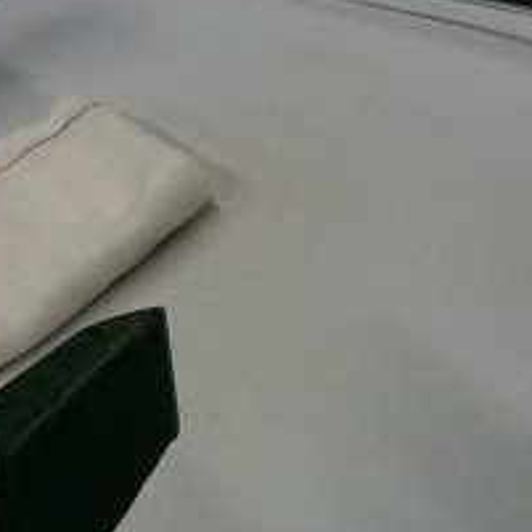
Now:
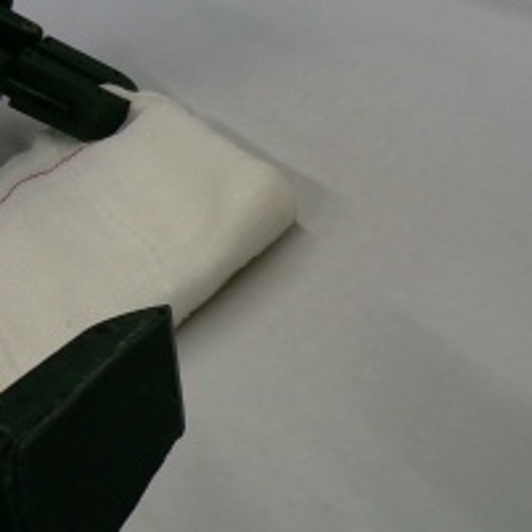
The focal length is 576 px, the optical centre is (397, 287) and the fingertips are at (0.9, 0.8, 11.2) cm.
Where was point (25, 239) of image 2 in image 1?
out of view
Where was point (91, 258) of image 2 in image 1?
[33, 234]
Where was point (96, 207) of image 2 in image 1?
[41, 196]
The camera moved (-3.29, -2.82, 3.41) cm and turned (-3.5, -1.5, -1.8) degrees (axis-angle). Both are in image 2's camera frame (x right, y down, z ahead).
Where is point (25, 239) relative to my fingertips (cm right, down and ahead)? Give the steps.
Match in image 1: out of view, so can't triangulate
Depth by eye ≈ 19.9 cm
Right of the camera ≈ -13.0 cm
Down from the camera ≈ -1.7 cm
From the fingertips = (right, down, depth) − fingertips = (-13.0, -1.7, 19.9) − (0.9, 0.8, 11.2) = (-13.9, -2.5, 8.7) cm
Is that point where the fingertips would close? no
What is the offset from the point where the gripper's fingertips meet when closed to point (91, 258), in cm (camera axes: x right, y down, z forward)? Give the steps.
Match in image 1: (33, 234)
Lens distortion: small
Corrected for the turn = (33, 234) rotated by (3.5, 1.5, 1.8) degrees = (53, 188)
Disparity in y = 188 − 258 = -70 px
Pixels from centre = 188 − 287 = -99 px
Depth = (focal length × move down − pixels from centre × move ahead) / disparity = (576 × (-2.82) − (-99) × 3.41) / (-70) = (-1624.32 − (-337.59)) / (-70) = -1286.73 / (-70) = 18.4 cm
Right of the camera = (x − centre x) × depth / focal length = (91 − 397) × 18.4 / 576 = -9.8 cm
Down from the camera = (y − centre y) × depth / focal length = (258 − 287) × 18.4 / 576 = -0.9 cm
From the fingertips = (right, down, depth) − fingertips = (-9.8, -0.9, 18.4) − (0.9, 0.8, 11.2) = (-10.7, -1.7, 7.2) cm
Is that point where the fingertips would close? no
